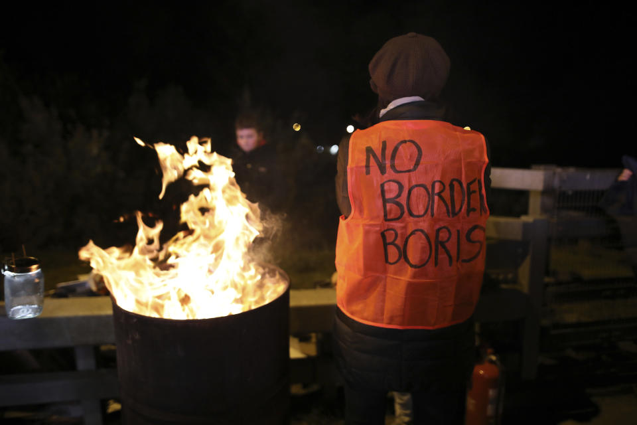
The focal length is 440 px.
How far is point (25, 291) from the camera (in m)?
2.734
